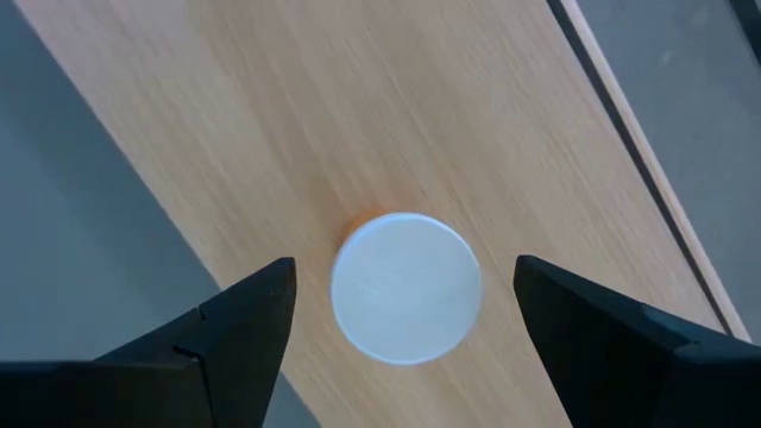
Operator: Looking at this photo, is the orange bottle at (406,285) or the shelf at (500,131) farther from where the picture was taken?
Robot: the shelf
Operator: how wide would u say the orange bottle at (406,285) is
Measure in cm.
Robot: 4.4cm
